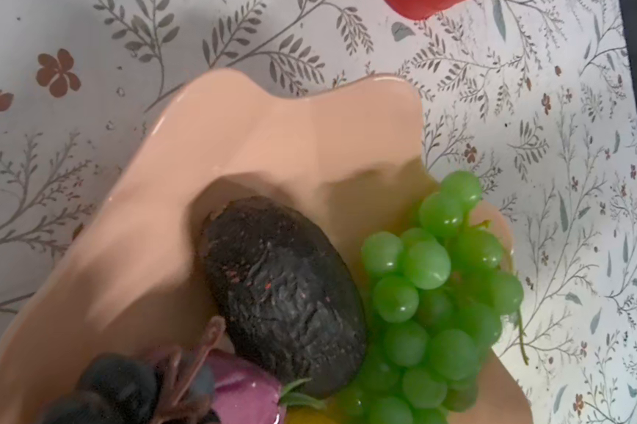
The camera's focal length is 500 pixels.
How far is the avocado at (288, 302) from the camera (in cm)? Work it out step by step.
Actual span ≈ 7.9 cm
Edges: (245, 198), (327, 395)
Span in pixels = √((327 - 245)² + (395 - 198)²) = 213 px
Depth = focal length · actual span / span in pixels = 500 · 7.9 / 213 = 18.5 cm
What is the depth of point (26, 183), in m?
0.181
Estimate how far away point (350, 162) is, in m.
0.227
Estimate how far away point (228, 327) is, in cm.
18.7
